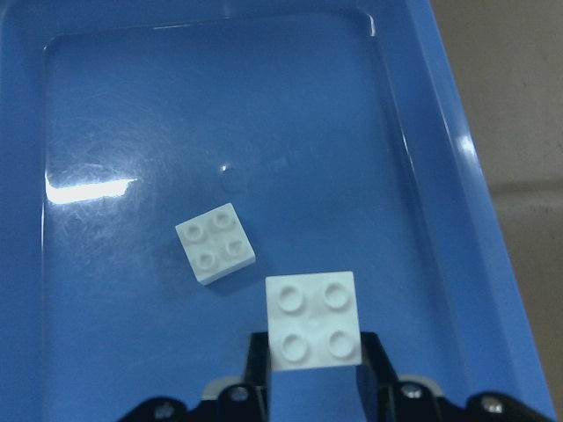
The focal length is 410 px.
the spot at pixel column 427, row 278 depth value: 231 millimetres
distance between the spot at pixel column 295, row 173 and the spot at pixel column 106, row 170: 111 millimetres
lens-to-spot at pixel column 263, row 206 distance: 239 millimetres
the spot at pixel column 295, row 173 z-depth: 245 millimetres
